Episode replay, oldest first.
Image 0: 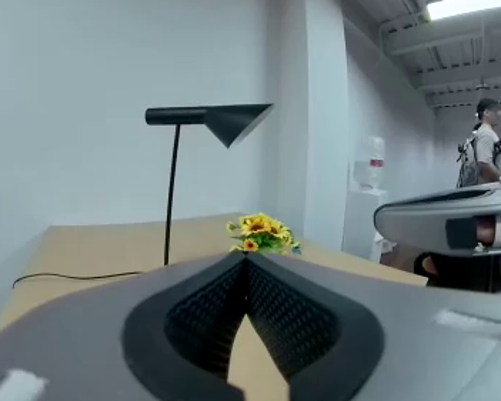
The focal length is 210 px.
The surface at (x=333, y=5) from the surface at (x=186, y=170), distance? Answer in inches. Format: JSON {"estimate_in": 66.6}
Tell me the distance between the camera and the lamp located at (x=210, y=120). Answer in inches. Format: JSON {"estimate_in": 17.3}
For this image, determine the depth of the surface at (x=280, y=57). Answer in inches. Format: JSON {"estimate_in": 49.2}
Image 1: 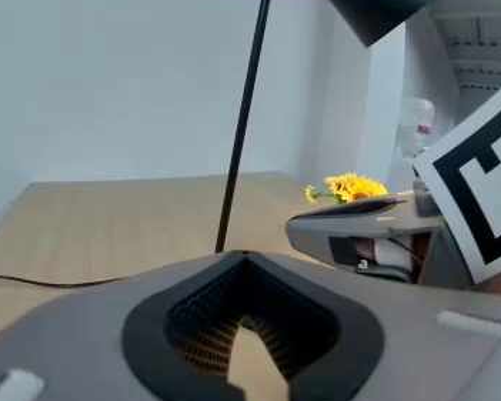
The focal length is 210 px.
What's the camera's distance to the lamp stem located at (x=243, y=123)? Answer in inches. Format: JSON {"estimate_in": 9.1}
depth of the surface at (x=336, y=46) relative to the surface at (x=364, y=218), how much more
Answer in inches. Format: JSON {"estimate_in": 30.0}
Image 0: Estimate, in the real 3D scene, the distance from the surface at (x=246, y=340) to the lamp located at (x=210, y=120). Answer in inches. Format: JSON {"estimate_in": 18.0}
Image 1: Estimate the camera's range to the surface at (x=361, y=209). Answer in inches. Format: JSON {"estimate_in": 6.4}
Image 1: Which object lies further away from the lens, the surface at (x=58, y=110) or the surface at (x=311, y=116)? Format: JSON {"estimate": "surface at (x=311, y=116)"}
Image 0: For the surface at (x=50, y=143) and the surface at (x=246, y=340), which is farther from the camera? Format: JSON {"estimate": "surface at (x=50, y=143)"}
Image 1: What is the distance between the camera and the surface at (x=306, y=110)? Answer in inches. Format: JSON {"estimate_in": 39.0}
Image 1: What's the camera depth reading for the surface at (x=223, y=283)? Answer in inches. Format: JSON {"estimate_in": 3.8}
